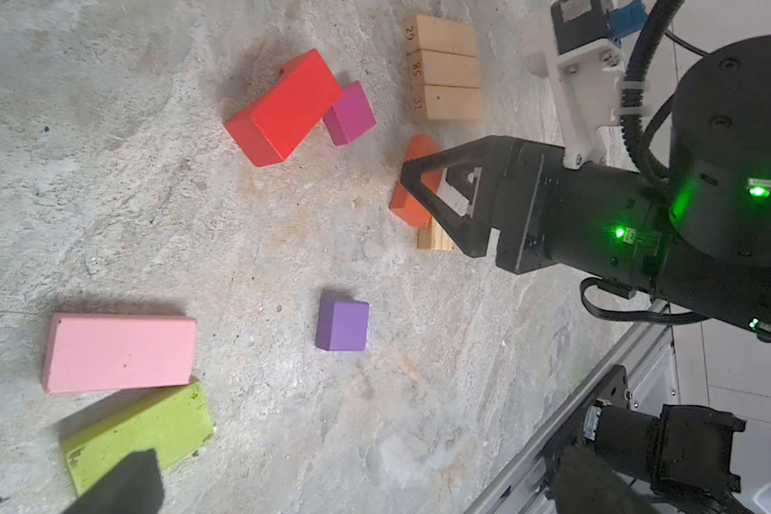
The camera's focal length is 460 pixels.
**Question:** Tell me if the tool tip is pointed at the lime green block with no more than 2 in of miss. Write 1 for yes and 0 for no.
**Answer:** 0

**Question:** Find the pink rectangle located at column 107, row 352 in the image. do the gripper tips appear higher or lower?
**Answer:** lower

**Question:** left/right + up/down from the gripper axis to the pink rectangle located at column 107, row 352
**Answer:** 4.2 in to the left, 2.2 in down

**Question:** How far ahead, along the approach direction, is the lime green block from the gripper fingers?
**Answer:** 3.7 in

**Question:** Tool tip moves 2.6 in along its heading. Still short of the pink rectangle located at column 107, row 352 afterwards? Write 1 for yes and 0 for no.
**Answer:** 1

